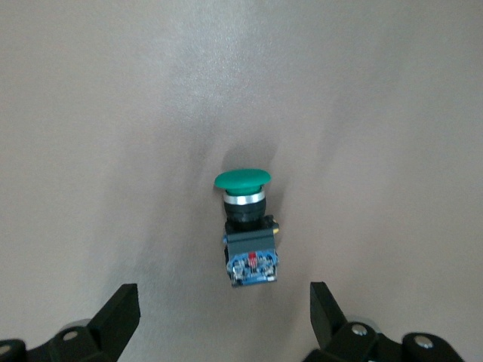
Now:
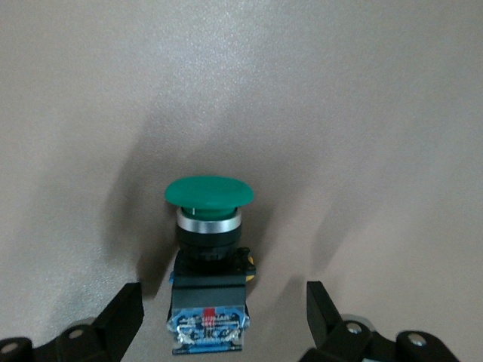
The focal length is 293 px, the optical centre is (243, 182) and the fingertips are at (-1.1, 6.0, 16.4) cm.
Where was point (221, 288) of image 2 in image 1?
[258, 239]
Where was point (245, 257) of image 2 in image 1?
[271, 220]
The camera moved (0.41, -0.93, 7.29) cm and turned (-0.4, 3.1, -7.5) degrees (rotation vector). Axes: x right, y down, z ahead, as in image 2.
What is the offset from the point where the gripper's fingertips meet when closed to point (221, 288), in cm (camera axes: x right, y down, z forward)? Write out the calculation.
Match in image 1: (258, 239)
Lens distortion: small
With the camera's turn undone = (258, 239) rotated by (0.4, -3.1, 7.5) degrees = (235, 237)
Disparity in y = 237 − 288 = -51 px
Pixels from centre = 237 − 182 = 55 px
Depth = (focal length × move down − pixels from centre × move ahead) ÷ disparity = (293 × (-0.93) − 55 × 7.29) ÷ (-51) = (-272.49 − 400.95) ÷ (-51) = -673.44 ÷ (-51) = 13.2 cm
Right of the camera = (x − centre x) × depth ÷ focal length = (221 − 243) × 13.2 ÷ 293 = -1.0 cm
Down from the camera = (y − centre y) × depth ÷ focal length = (288 − 182) × 13.2 ÷ 293 = 4.8 cm
Offset = (right, down, depth) − fingertips = (-1.0, 4.8, 13.2) − (-1.1, 6.0, 16.4) = (0.1, -1.2, -3.2) cm
Between the fingers? maybe
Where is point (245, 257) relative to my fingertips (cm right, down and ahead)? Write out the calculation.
Match in image 1: (271, 220)
Lens distortion: small
With the camera's turn undone = (271, 220) rotated by (0.4, -3.1, 7.5) degrees = (250, 220)
Disparity in y = 220 − 257 = -37 px
Pixels from centre = 220 − 182 = 38 px
Depth = (focal length × move down − pixels from centre × move ahead) ÷ disparity = (293 × (-0.93) − 38 × 7.29) ÷ (-37) = (-272.49 − 277.02) ÷ (-37) = -549.51 ÷ (-37) = 14.9 cm
Right of the camera = (x − centre x) × depth ÷ focal length = (245 − 243) × 14.9 ÷ 293 = 0.1 cm
Down from the camera = (y − centre y) × depth ÷ focal length = (257 − 182) × 14.9 ÷ 293 = 3.8 cm
Offset = (right, down, depth) − fingertips = (0.1, 3.8, 14.9) − (-1.1, 6.0, 16.4) = (1.2, -2.2, -1.5) cm
Between the fingers? no
